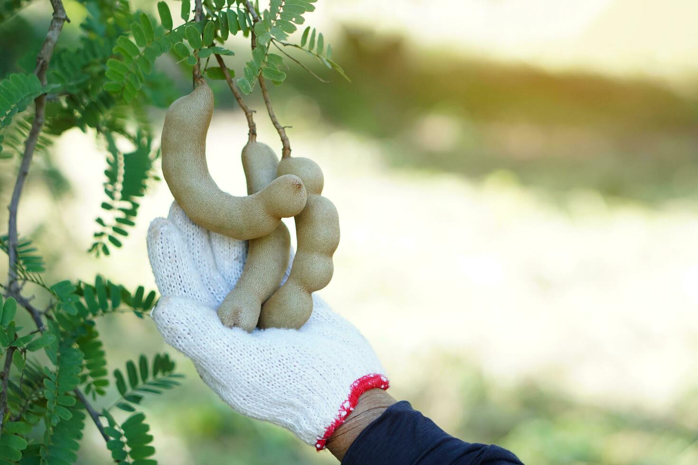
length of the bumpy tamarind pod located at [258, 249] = 5 in.
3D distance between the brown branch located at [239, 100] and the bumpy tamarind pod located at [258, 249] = 4 in.
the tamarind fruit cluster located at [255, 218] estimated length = 6 in.
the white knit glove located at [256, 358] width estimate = 4 in.
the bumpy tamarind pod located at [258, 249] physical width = 1 in.
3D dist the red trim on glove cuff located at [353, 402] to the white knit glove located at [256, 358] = 3 in.
